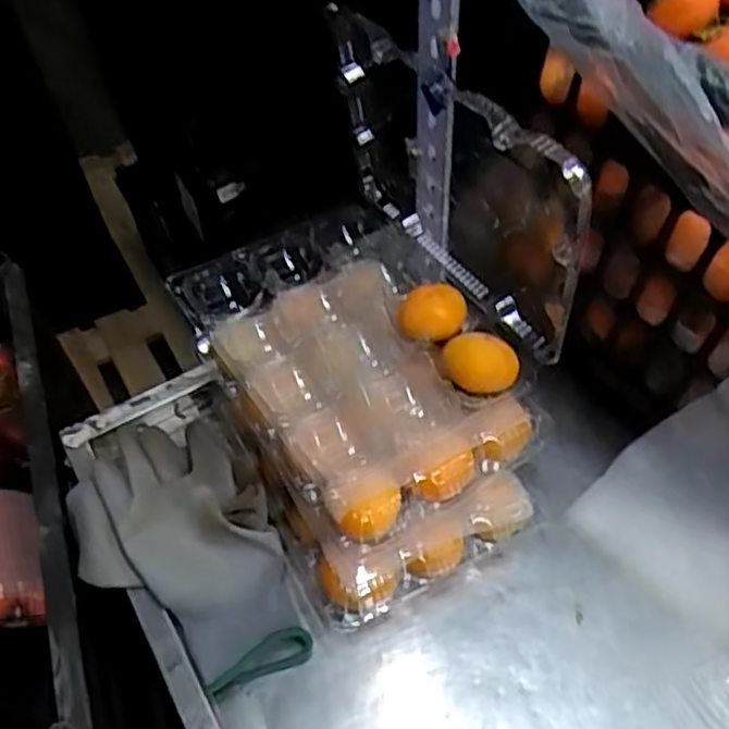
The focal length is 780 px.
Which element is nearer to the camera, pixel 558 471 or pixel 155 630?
pixel 155 630

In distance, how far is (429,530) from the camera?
0.512 metres

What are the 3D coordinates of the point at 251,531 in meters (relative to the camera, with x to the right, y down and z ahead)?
(-0.077, 0.114, 0.529)

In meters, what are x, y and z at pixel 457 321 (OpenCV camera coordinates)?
(0.063, -0.029, 0.525)

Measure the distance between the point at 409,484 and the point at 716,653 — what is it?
230 mm

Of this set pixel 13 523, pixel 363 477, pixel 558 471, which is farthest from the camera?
pixel 13 523

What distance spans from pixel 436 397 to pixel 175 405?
0.234 m

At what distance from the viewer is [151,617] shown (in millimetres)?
516

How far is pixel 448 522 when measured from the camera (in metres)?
0.515

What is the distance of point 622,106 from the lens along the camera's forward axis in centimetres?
41.7

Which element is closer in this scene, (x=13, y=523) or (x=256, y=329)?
(x=256, y=329)

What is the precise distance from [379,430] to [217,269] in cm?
17.4

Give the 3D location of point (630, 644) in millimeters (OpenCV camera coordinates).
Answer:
(176, 186, 515)

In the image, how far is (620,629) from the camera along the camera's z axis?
0.521m

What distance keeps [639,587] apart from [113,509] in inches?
14.59

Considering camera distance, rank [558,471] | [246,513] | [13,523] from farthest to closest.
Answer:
[13,523] > [558,471] > [246,513]

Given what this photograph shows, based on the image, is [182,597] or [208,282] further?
[208,282]

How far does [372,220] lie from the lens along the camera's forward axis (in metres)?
0.630

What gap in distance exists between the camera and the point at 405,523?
487 millimetres

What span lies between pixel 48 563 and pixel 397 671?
0.242m

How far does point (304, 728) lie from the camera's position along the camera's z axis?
1.593 ft

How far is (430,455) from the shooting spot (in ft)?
1.600

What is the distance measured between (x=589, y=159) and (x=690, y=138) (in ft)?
0.421
